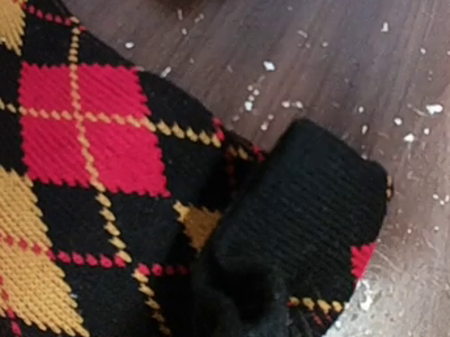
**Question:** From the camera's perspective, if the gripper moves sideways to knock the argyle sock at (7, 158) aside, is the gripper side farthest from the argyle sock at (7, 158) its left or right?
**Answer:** Right.

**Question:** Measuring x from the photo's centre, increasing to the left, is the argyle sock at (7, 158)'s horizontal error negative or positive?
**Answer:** Positive.

